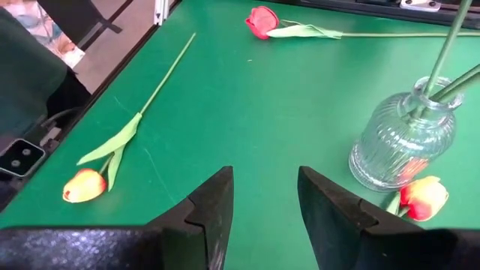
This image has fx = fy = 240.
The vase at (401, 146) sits 14.5 cm from the gripper's fingertips.
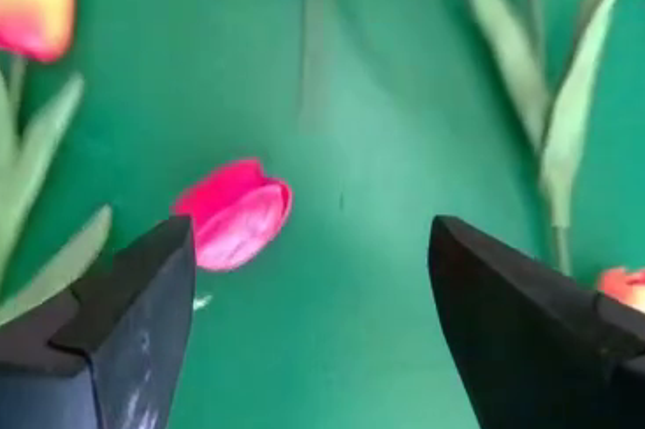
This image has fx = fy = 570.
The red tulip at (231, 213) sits 11.6 cm from the gripper's fingertips.
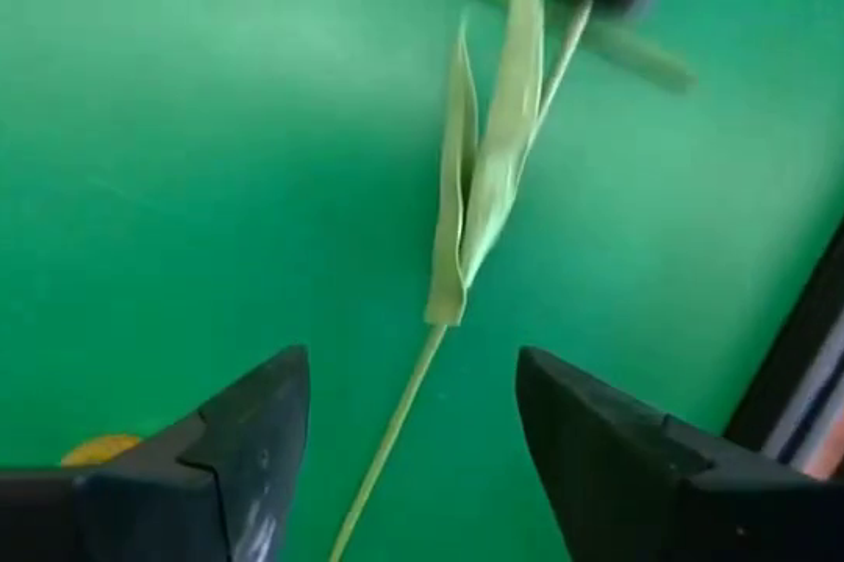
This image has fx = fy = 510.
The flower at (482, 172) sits 9.9 cm from the gripper's fingertips.
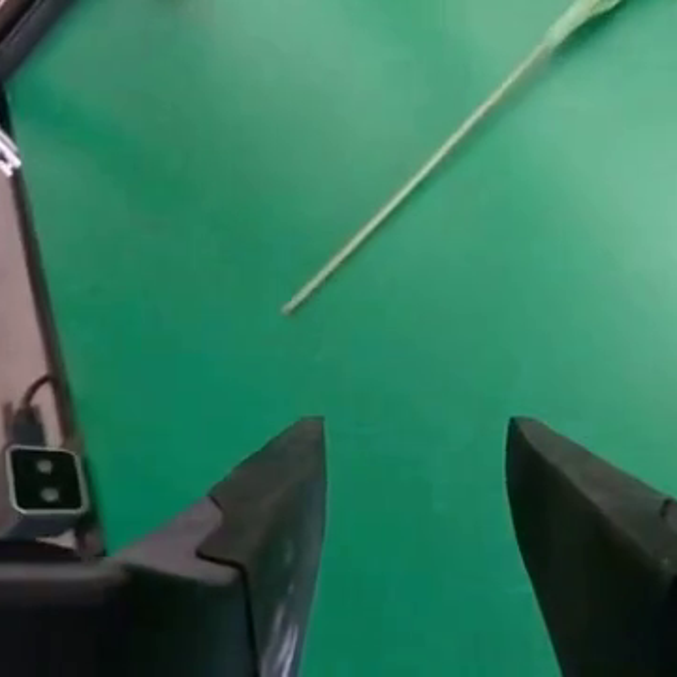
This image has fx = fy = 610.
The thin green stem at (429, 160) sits 22.4 cm from the gripper's fingertips.
